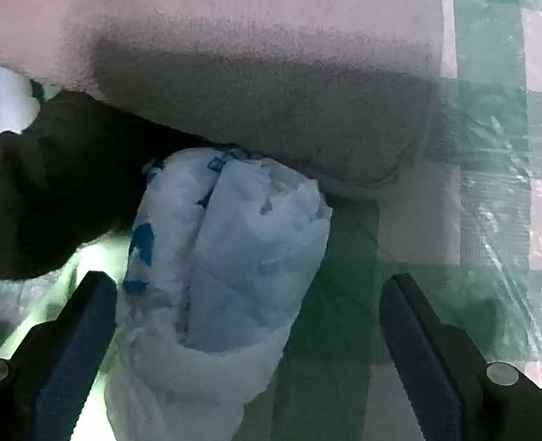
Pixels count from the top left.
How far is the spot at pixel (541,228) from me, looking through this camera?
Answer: Approximately 0.148 metres.
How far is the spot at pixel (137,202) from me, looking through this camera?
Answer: Approximately 0.125 metres.
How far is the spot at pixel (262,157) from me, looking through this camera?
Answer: Approximately 0.123 metres.
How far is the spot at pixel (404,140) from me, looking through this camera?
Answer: Approximately 0.131 metres.
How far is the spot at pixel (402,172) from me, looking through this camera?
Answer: Approximately 0.135 metres.
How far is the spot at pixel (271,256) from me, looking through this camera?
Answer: Approximately 0.105 metres.
